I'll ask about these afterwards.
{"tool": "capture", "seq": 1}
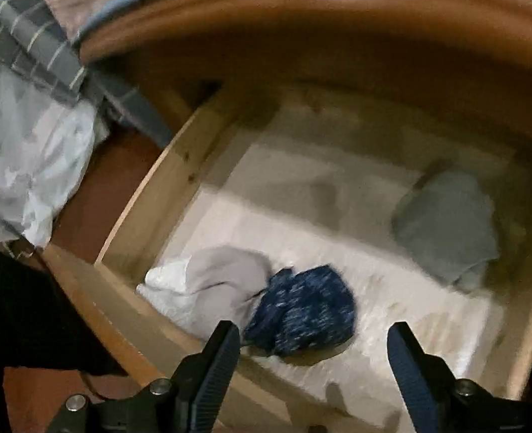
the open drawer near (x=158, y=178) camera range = 309 mm.
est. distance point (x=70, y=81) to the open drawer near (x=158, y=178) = 732 mm.
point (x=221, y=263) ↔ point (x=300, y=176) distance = 130 mm.
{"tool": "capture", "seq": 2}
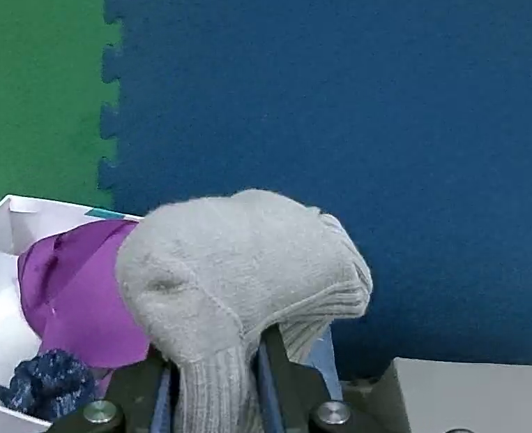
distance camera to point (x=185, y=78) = 443 mm.
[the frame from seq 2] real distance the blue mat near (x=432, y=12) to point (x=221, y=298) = 417 mm.
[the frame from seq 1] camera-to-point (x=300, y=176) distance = 316 mm.
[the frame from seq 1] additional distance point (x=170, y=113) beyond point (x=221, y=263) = 84 mm.
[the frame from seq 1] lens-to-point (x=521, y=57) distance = 62 mm.
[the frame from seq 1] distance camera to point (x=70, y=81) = 721 mm.
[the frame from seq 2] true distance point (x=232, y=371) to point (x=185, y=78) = 404 mm.
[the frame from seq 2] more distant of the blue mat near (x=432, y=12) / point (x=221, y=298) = The blue mat near (x=432, y=12).
